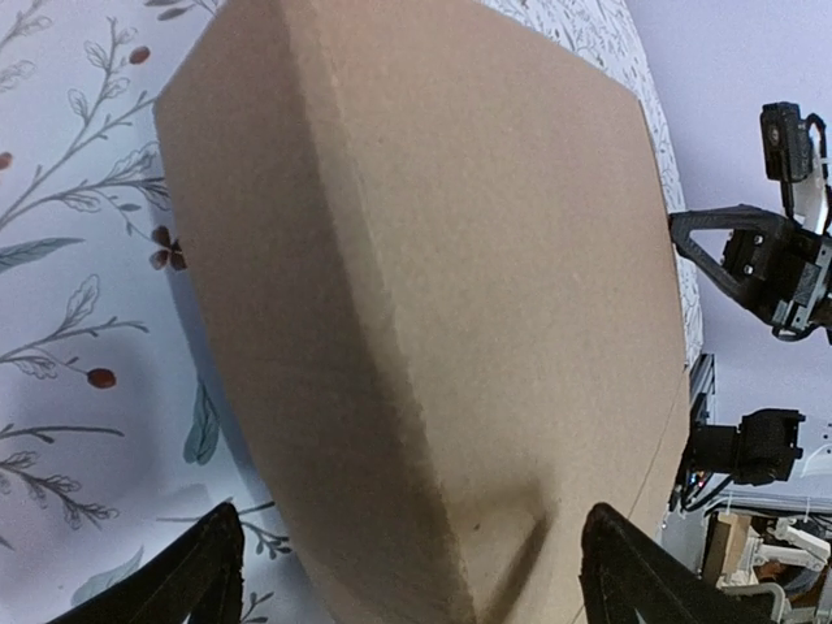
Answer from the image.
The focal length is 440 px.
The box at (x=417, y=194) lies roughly 0.074 meters from the fingertips.
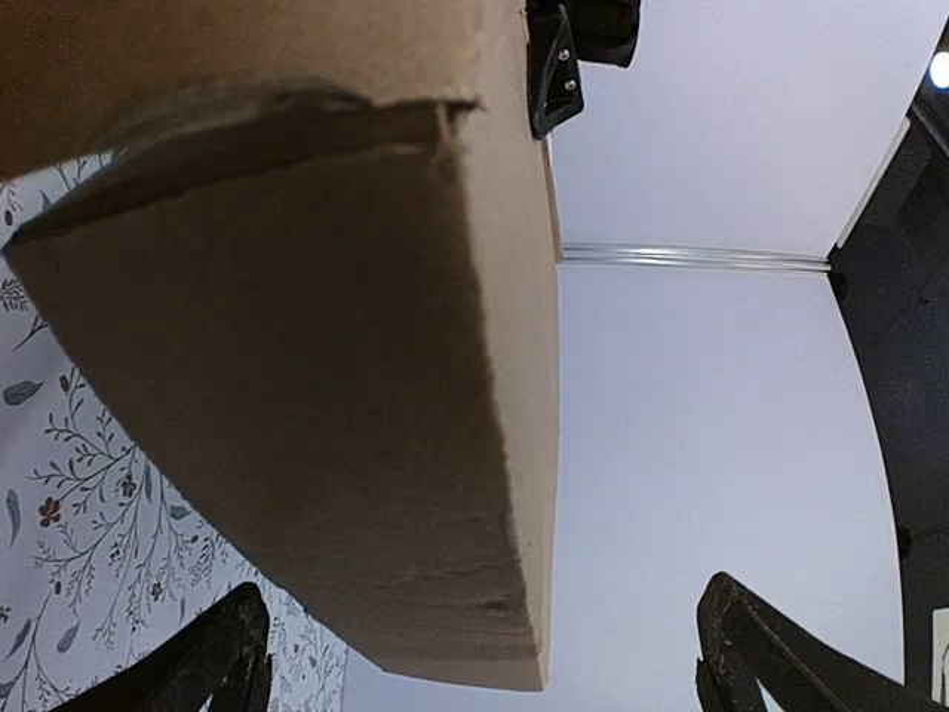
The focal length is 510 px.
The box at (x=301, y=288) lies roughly 0.079 meters from the fingertips.
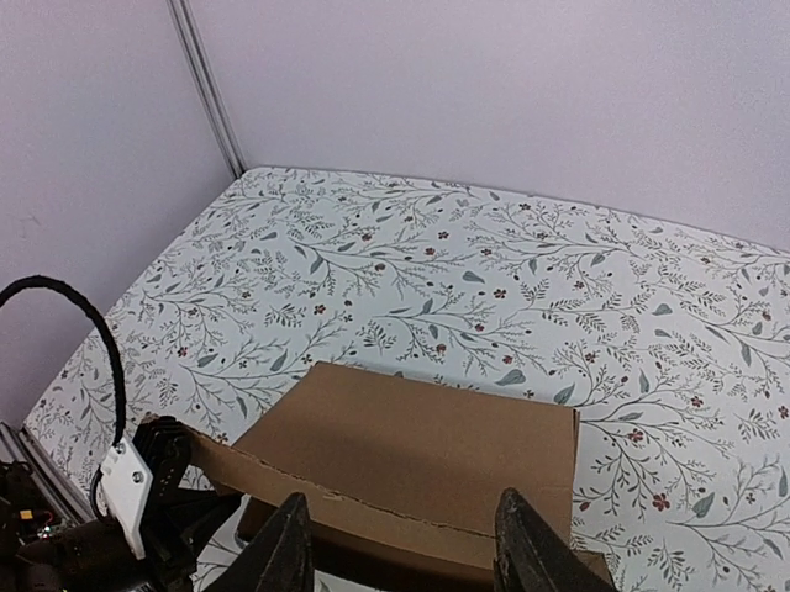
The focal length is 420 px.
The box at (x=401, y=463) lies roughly 0.208 meters from the fingertips.
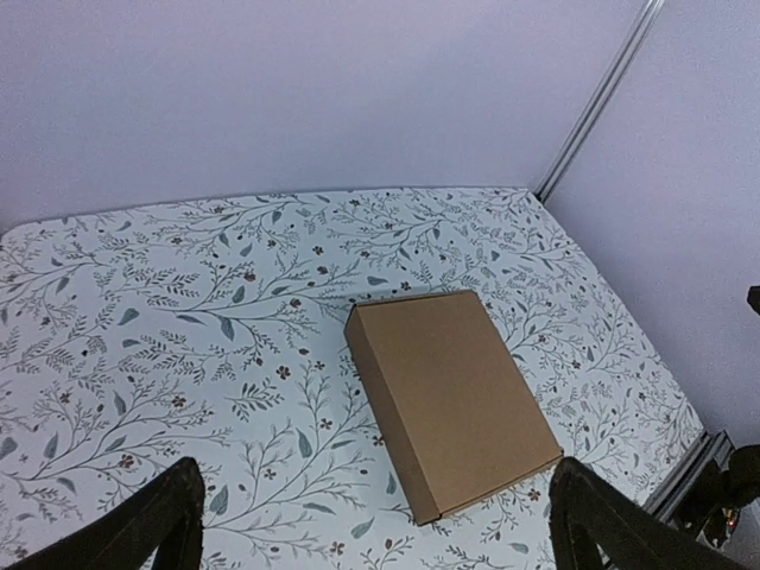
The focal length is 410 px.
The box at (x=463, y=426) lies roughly 0.347 meters from the fingertips.
